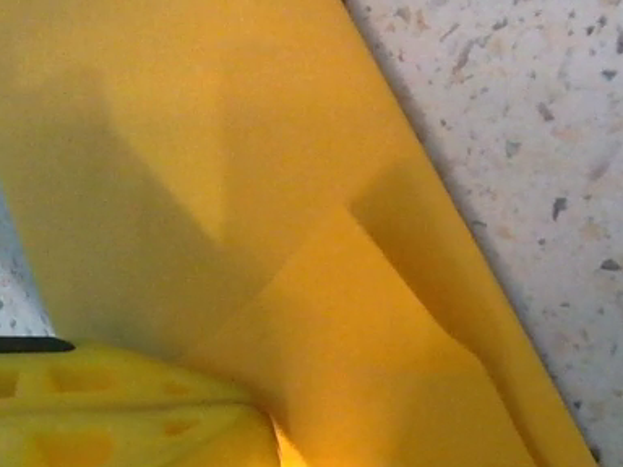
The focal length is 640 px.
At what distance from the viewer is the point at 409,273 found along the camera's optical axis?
0.276ft

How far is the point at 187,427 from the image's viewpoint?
9.1cm

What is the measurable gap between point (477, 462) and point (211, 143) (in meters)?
0.066

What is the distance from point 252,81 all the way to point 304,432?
2.18 inches

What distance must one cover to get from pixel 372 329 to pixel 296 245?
1.9 centimetres

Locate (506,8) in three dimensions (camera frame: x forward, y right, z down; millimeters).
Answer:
(77, 23, -27)

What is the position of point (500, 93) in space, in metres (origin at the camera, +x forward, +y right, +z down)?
(0.078, 0.023, -0.017)

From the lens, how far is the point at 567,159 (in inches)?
2.84

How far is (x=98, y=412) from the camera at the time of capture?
0.090m

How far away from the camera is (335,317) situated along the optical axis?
92mm

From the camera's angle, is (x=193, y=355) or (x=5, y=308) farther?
(x=5, y=308)

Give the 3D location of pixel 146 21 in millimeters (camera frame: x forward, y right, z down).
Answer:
(121, -29, -37)

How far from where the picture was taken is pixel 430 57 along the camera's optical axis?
84mm

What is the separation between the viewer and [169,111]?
0.117 meters

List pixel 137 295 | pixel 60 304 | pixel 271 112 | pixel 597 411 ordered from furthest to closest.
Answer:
pixel 60 304 > pixel 137 295 > pixel 271 112 > pixel 597 411

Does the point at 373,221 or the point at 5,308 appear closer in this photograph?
the point at 373,221

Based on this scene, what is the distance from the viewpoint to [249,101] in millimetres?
104

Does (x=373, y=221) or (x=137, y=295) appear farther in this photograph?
(x=137, y=295)

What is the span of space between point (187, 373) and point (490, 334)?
0.053 m

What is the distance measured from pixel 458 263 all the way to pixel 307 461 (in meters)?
0.042

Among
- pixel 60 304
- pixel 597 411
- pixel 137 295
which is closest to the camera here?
pixel 597 411

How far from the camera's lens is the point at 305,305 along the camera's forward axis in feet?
0.315
